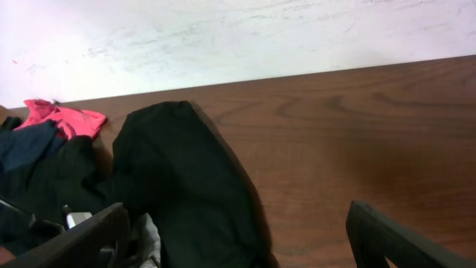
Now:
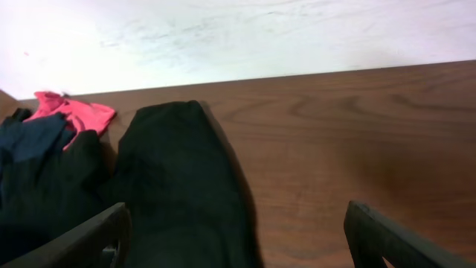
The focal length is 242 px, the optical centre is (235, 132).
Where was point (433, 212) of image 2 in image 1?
[414, 204]
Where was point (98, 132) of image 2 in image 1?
[91, 136]
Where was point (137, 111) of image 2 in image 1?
[128, 115]
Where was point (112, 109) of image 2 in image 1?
[103, 115]
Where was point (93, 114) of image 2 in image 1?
[83, 120]
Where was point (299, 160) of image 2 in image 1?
[286, 159]
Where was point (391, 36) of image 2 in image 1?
[371, 37]
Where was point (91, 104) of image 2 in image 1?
[81, 111]
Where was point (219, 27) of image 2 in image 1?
[205, 32]
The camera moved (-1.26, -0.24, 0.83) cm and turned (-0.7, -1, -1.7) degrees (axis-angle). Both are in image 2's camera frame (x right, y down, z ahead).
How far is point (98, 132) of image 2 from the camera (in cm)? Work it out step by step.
Same point in image 1: (91, 136)
Lens distortion: small
Corrected for the turn = (91, 136) rotated by (0.7, 1, 1.7) degrees = (97, 129)
Shift in y = 129 - 132 = -3 px, too small to triangulate
Estimated depth ~ 61.0 cm
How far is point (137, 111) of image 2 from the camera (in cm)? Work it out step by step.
Same point in image 1: (128, 115)
Lens distortion: small
Corrected for the turn = (128, 115) rotated by (0.7, 1, 1.7) degrees = (133, 109)
Shift in x = 133 - 137 = -4 px, too small to triangulate
Estimated depth ~ 59.6 cm
